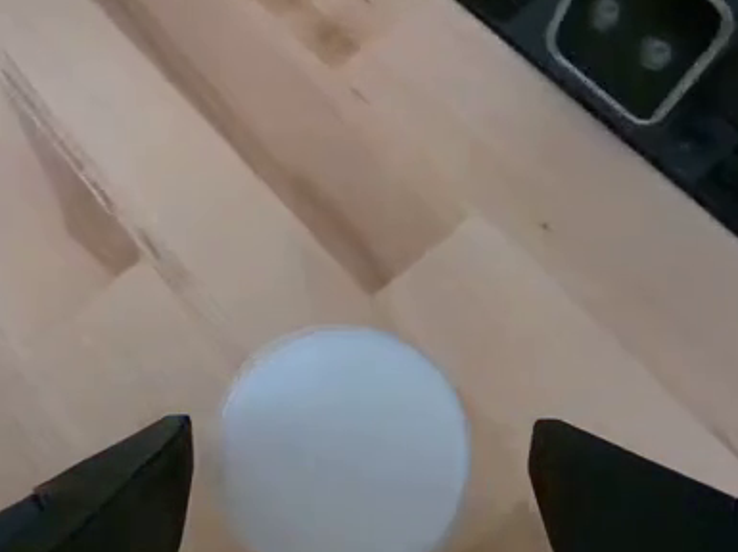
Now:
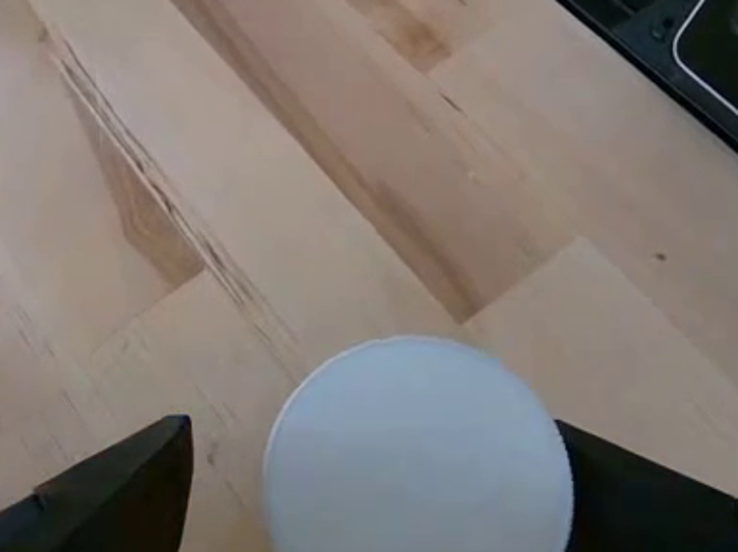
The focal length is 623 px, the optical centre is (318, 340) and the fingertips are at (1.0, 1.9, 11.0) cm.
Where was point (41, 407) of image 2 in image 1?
[0, 394]
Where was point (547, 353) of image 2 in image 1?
[448, 318]
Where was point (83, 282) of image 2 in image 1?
[31, 276]
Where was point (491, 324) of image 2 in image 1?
[399, 295]
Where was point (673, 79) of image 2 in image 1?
[555, 68]
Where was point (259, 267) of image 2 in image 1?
[193, 254]
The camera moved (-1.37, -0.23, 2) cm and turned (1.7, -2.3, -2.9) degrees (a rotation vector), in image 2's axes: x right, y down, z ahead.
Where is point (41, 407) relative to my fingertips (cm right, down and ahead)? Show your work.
Match in image 1: (0, 394)
Lens distortion: small, but there's too little parallax to triangulate reliably
Depth: about 16.6 cm
Right of the camera = (x - centre x) * depth / focal length = (41 - 318) * 16.6 / 623 = -7.4 cm
Down from the camera = (y - centre y) * depth / focal length = (407 - 340) * 16.6 / 623 = 1.8 cm
From the fingertips = (right, down, depth) - fingertips = (-7.4, 1.8, 16.6) - (1.0, 1.9, 11.0) = (-8.4, -0.1, 5.6) cm
If I closed now, would that point be between the fingertips? no
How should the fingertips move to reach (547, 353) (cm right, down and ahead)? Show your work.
Match in image 1: (448, 318)
Lens distortion: small
Corrected for the turn = (448, 318) rotated by (-1.7, 2.3, 2.9) degrees = (475, 344)
Parallax in x = 475 - 547 = -72 px
Pixels from centre = 475 - 318 = 157 px
Depth = (focal length * move right - pixels from centre * move ahead) / parallax = (623 * (-1.37) - 157 * 2) / (-72) = (-853.51 - 314) / (-72) = -1167.51 / (-72) = 16.2 cm
Right of the camera = (x - centre x) * depth / focal length = (547 - 318) * 16.2 / 623 = 6.0 cm
Down from the camera = (y - centre y) * depth / focal length = (353 - 340) * 16.2 / 623 = 0.3 cm
From the fingertips = (right, down, depth) - fingertips = (6.0, 0.3, 16.2) - (1.0, 1.9, 11.0) = (5.0, -1.6, 5.2) cm
If I closed now, would that point be between the fingertips? no
